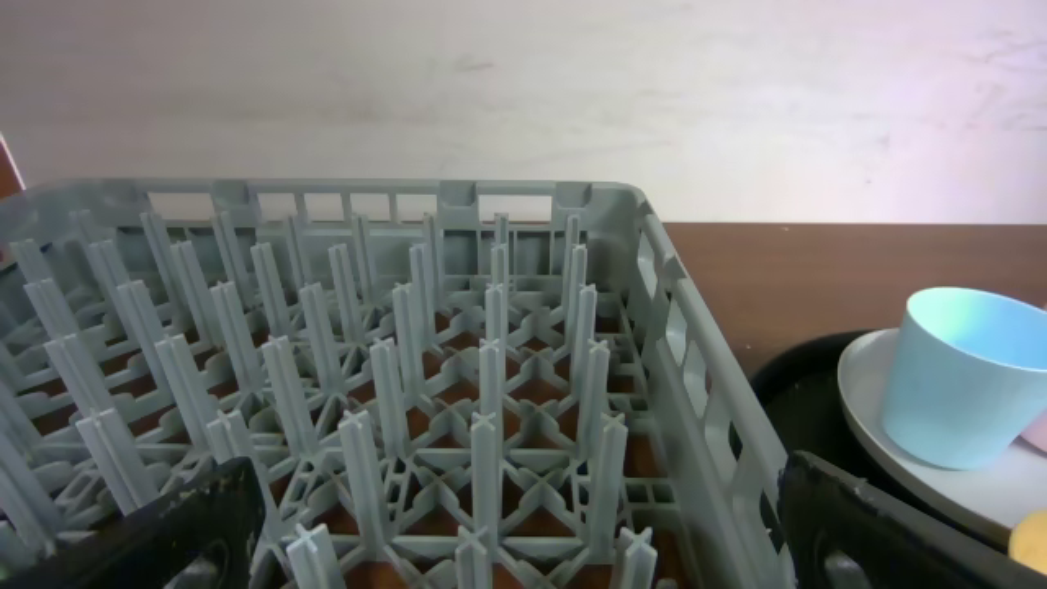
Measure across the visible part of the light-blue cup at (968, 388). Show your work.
True size ~ 10.1 cm
Edges: (951, 466), (989, 294)
Size in the image = sqrt((989 - 951)**2 + (466 - 294)**2) = 176 px
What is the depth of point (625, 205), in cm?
42.8
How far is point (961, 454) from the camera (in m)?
0.292
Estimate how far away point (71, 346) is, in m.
0.258
